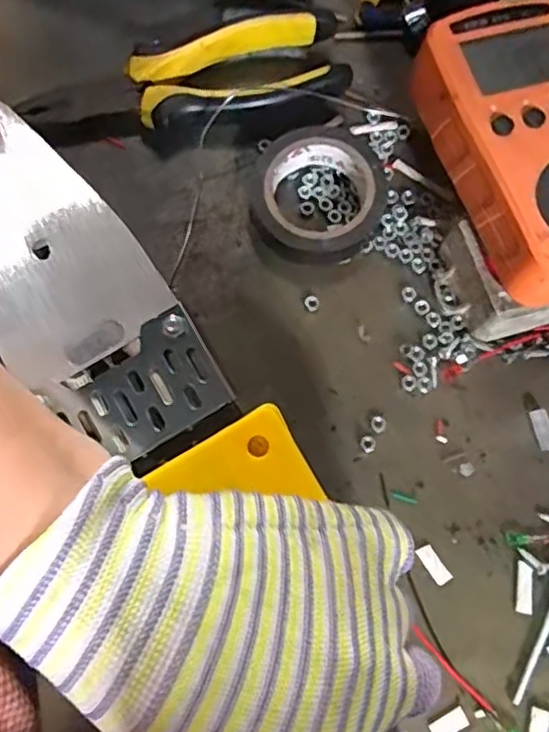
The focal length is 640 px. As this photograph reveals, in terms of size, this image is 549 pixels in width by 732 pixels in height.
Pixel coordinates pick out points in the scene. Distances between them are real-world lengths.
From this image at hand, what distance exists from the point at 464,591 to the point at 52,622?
0.181 metres

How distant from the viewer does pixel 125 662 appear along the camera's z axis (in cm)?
17.2

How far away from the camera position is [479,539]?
0.285 meters

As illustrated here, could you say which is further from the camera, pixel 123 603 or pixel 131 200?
pixel 131 200

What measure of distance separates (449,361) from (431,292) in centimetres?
3.5

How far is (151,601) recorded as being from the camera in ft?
0.581

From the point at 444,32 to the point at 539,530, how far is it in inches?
8.59

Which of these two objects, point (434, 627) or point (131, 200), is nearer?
point (434, 627)

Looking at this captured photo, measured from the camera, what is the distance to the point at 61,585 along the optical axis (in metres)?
0.172

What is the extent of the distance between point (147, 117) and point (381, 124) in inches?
4.69

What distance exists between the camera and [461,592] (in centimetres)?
27.8

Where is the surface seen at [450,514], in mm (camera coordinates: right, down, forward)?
(77, 67, 286)

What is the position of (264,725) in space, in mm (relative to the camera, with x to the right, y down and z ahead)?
(-3, 98, 169)

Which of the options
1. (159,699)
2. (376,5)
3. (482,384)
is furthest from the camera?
(376,5)

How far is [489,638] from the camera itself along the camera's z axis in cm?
27.4

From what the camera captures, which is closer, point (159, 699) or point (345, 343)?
point (159, 699)

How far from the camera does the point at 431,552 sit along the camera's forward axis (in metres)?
0.279

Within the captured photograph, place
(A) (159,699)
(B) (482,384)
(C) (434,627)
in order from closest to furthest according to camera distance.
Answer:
(A) (159,699) < (C) (434,627) < (B) (482,384)

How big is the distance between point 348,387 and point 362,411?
0.042ft

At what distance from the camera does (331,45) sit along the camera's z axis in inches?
13.54

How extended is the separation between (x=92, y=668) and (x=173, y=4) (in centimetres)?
31.8

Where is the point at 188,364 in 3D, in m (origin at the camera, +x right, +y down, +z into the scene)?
(-0.033, 0.000, 0.242)

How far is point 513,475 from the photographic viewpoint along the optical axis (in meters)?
0.294
